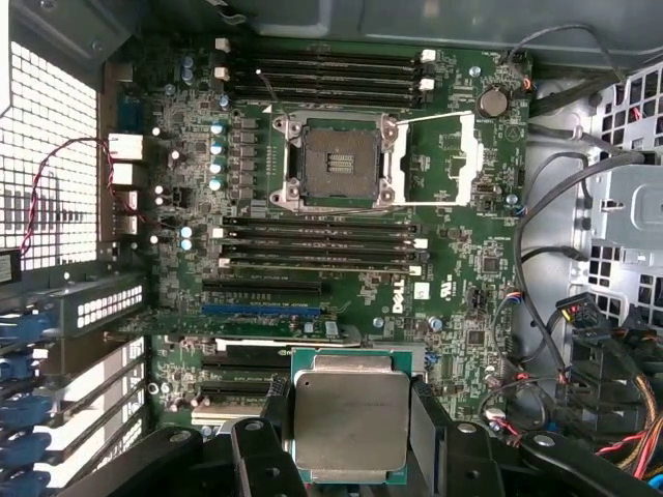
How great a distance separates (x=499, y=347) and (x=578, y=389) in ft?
0.21

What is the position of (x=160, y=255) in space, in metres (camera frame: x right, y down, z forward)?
(-0.130, -0.001, 0.315)

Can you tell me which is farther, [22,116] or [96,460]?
[96,460]

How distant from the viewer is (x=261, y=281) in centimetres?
31.6

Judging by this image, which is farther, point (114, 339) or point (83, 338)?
point (114, 339)

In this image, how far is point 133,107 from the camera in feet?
0.99

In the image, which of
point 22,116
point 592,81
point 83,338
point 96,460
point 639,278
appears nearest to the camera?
point 22,116

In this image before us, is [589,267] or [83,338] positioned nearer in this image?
[83,338]

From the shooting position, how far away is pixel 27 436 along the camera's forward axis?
20.1 cm

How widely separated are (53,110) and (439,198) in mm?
258

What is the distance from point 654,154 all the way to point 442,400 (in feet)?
0.75

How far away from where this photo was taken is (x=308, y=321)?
0.946 feet

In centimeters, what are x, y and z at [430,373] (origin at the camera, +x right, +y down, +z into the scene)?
(8.1, 9.3, 32.7)

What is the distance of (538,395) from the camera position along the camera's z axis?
318 millimetres

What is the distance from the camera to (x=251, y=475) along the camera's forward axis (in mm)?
83

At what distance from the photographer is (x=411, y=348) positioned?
1.034 ft

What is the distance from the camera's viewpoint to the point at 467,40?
0.30 metres

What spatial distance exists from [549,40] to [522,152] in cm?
7.9

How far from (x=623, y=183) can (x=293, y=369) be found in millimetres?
220

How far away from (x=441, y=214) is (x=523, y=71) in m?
0.13

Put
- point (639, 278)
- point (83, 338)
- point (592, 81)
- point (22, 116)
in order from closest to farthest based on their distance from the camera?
point (22, 116)
point (83, 338)
point (639, 278)
point (592, 81)

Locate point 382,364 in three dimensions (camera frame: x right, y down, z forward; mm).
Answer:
(20, 41, 154)

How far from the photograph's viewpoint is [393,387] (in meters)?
0.15
